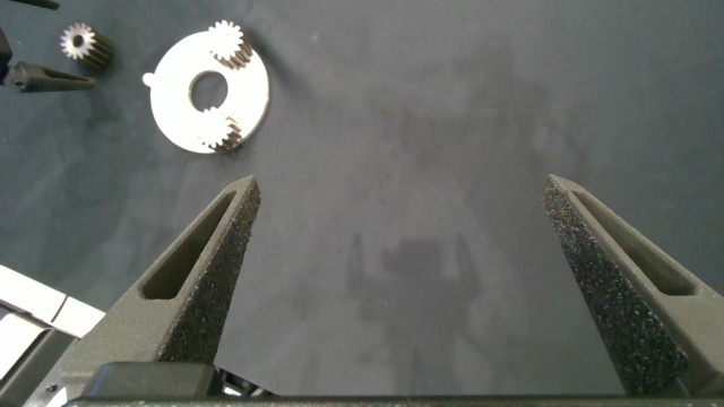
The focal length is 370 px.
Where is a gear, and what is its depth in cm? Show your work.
Position in the image: (86, 46)
Edges: (79, 61), (94, 31)
Span in pixels = √((94 - 79)² + (61 - 31)²) = 34 px
Actual span ≈ 3.8 cm
Depth = focal length × actual span / span in pixels = 370 × 3.8 / 34 = 41.4 cm
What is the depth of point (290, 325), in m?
0.388
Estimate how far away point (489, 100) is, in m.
0.376
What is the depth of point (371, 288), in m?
0.380
